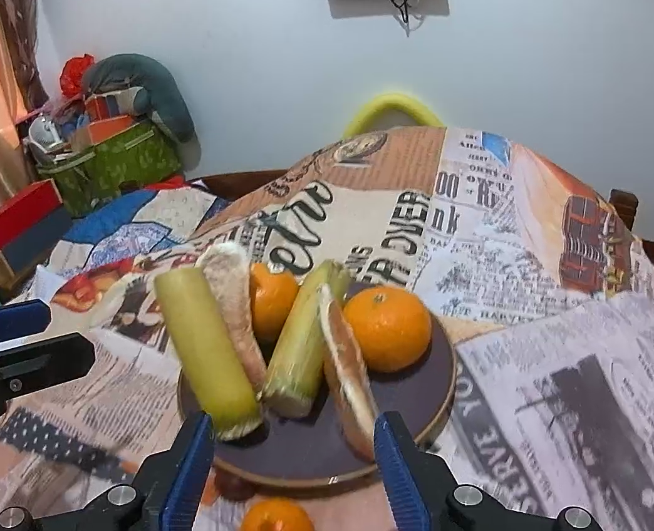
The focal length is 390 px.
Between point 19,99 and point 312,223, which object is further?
point 19,99

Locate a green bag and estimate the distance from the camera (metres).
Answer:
(115,162), 1.360 metres

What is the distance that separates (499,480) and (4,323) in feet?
0.919

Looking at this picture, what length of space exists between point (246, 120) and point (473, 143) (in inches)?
47.15

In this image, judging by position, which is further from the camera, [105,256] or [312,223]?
[105,256]

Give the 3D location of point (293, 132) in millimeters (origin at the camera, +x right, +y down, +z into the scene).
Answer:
(-128, -553, 1536)

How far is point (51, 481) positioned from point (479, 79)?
4.905 feet

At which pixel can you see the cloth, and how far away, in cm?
(585, 350), 25.2 cm

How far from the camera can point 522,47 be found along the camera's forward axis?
106.8cm

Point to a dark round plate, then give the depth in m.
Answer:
(303, 454), 0.208 m

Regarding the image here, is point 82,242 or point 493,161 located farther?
point 82,242

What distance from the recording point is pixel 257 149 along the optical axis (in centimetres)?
162.3

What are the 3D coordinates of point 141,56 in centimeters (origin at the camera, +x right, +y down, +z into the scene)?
(-75.4, -94.0, 136.4)

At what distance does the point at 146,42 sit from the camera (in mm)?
1421

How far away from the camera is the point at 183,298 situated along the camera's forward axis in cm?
22.7

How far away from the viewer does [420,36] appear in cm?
117.2

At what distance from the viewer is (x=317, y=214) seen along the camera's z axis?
48.6 cm

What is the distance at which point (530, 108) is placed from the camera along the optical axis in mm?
1187

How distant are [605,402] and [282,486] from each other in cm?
23.5

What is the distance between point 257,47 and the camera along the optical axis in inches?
53.10
